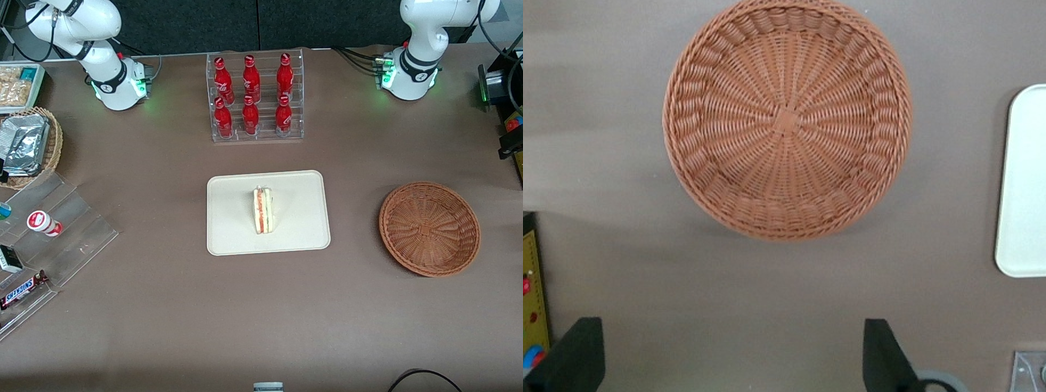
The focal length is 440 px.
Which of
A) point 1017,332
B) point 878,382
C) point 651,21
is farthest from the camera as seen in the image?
point 1017,332

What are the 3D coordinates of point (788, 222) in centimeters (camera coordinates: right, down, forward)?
(0.6, 3.4, 57.3)

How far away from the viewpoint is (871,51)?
1.661ft

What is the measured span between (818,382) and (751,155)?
0.369 m

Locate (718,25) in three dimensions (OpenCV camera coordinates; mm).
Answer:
(-74, -191, 487)

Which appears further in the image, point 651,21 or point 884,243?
point 884,243

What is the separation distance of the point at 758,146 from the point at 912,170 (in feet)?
0.682

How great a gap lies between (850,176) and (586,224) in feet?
1.210

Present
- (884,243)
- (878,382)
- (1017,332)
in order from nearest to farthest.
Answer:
(878,382), (884,243), (1017,332)

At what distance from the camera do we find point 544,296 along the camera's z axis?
63.2cm

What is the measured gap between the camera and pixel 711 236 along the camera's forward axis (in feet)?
2.021

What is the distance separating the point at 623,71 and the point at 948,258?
507mm

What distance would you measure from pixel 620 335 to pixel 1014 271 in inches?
22.75

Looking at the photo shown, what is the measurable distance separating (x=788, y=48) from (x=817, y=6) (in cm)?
6.9

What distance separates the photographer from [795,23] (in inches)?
20.27

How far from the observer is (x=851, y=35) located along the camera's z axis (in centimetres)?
50.4

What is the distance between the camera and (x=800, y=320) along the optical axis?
2.151 feet

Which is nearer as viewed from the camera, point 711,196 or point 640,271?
point 711,196

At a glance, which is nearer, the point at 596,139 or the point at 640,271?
the point at 596,139

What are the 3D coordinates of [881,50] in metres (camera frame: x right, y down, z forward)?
(0.108, -0.163, 0.494)

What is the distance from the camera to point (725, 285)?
0.638 meters

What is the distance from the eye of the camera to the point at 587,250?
61.8 centimetres

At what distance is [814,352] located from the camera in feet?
2.200
